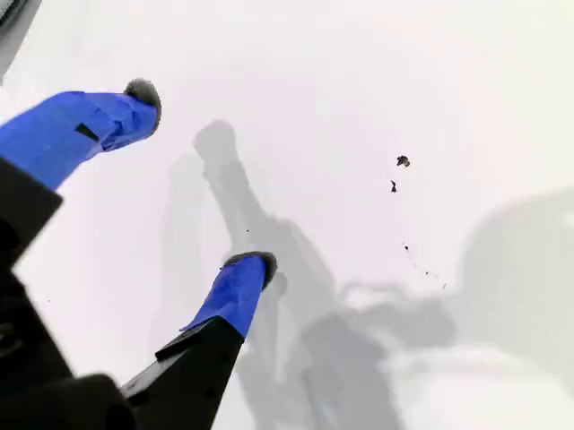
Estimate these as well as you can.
Question: How far away from the viewer does the spot at pixel (x=298, y=64) sit, in meters?
Answer: 0.147

Question: Let me know the depth of the spot at pixel (x=66, y=277). (Unit: meters)
Answer: 0.240

Question: What's the spatial distance between the spot at pixel (x=381, y=120) and the spot at pixel (x=66, y=277), in meters?
Answer: 0.204

